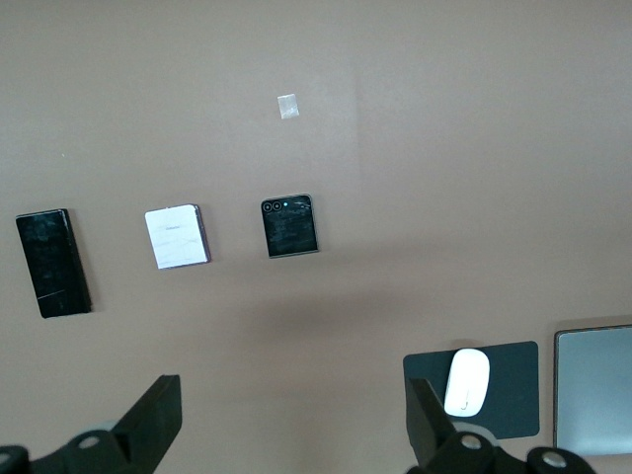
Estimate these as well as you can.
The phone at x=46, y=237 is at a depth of 0.546 meters.
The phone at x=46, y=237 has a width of 0.077 meters.
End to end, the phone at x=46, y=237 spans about 0.153 meters.
